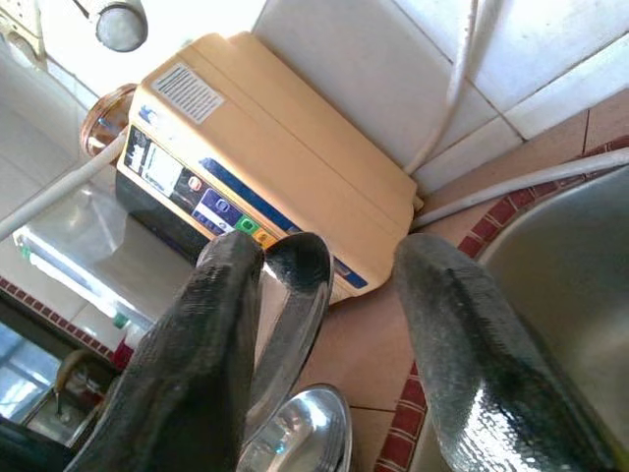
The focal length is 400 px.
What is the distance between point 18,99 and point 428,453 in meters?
1.017

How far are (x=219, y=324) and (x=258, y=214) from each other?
0.301 m

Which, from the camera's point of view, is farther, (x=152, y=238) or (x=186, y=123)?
(x=152, y=238)

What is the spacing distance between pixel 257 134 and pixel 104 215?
0.276 m

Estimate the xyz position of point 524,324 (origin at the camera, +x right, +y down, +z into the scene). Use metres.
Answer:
(0.036, 0.016, 0.065)

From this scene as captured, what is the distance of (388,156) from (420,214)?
0.260 feet

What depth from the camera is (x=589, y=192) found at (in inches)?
10.52

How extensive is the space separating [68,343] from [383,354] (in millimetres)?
771

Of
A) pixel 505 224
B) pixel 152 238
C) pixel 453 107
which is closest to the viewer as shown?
pixel 505 224

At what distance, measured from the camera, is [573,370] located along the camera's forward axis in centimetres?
30.9

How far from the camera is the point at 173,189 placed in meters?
0.396

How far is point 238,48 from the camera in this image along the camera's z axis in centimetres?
38.3

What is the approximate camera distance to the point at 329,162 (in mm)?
378

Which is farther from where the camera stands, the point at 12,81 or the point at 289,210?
the point at 12,81

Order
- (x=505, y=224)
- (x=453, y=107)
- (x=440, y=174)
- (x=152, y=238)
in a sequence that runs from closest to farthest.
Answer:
(x=505, y=224) < (x=453, y=107) < (x=440, y=174) < (x=152, y=238)

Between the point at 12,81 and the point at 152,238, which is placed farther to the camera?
the point at 12,81

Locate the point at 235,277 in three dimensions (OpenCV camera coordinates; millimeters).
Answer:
(-14, 9, 74)

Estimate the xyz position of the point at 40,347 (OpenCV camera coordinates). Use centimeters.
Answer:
(-56.4, 24.7, 81.2)

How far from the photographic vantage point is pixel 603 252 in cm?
28.6

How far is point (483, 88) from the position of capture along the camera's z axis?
13.68 inches

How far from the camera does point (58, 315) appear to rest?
81.3 centimetres

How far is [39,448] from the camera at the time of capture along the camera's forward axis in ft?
1.371

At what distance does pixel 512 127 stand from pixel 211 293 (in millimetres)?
369
